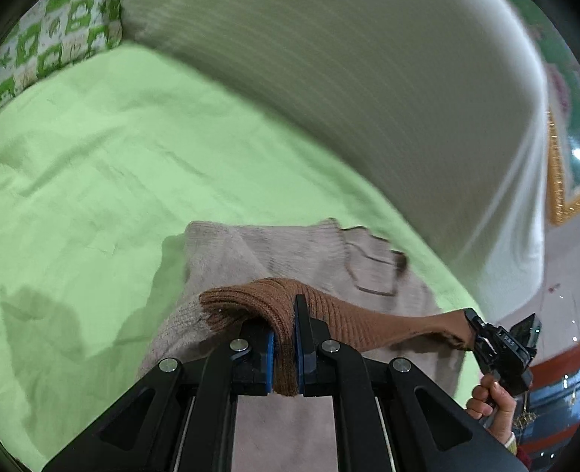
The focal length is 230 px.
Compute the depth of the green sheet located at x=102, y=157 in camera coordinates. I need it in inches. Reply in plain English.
5.2 in, roughly.

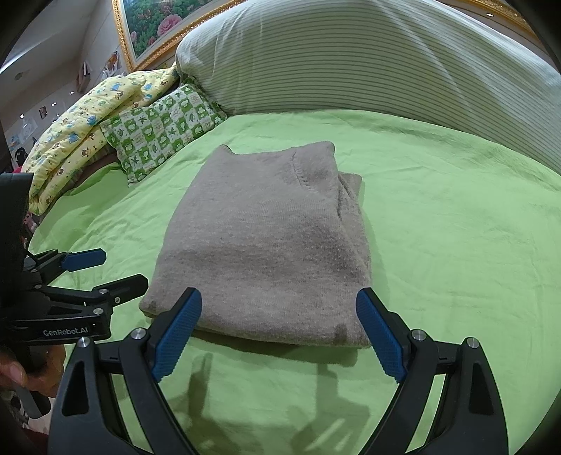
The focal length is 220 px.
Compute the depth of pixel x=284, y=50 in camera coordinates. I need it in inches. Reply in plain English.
13.6 in, roughly.

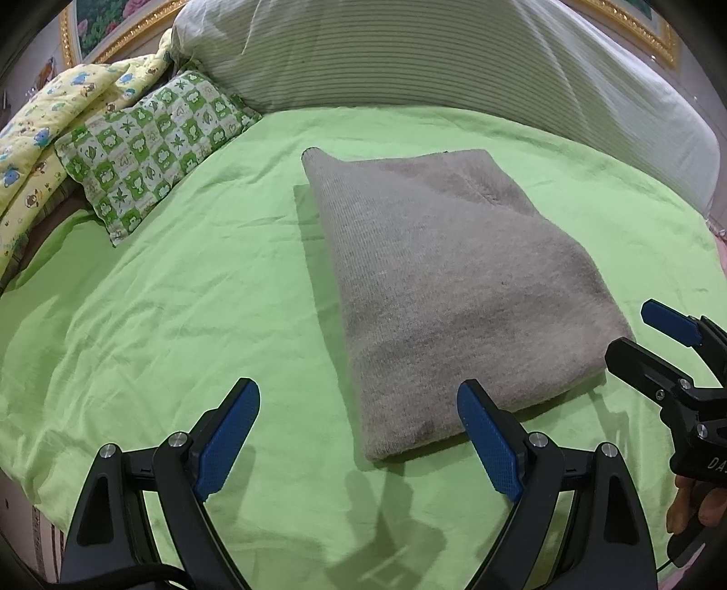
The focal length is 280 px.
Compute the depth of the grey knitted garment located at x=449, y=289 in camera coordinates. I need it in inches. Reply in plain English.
6.9 in, roughly.

